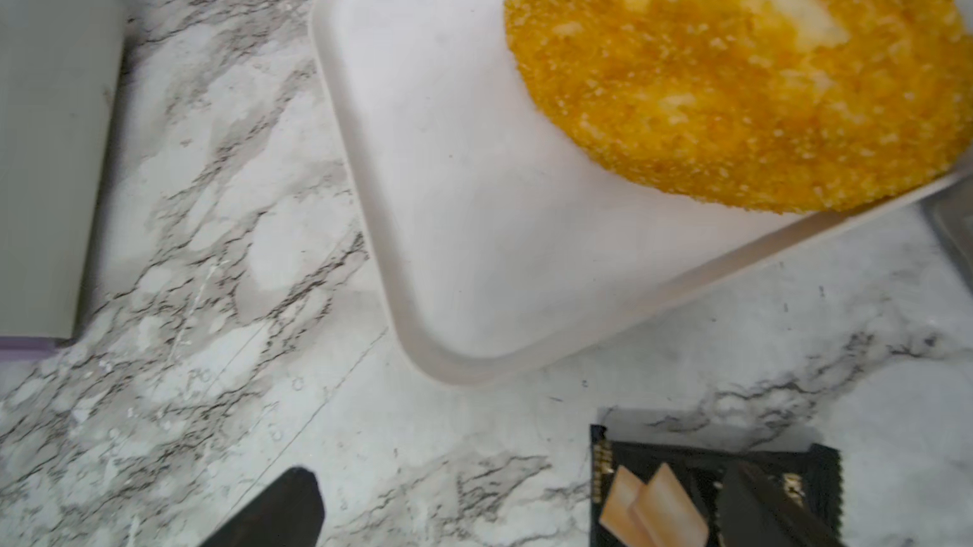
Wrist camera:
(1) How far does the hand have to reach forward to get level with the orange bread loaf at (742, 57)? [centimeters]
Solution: 6.7cm more.
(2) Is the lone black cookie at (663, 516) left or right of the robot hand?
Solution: Right, I think.
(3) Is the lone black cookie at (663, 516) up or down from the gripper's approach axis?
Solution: It's down in the gripper's frame.
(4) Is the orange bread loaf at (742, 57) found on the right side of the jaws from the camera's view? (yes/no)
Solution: Yes.
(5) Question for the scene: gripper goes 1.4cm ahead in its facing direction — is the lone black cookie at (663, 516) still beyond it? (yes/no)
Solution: Yes.
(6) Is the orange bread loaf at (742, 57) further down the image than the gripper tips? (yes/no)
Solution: No.
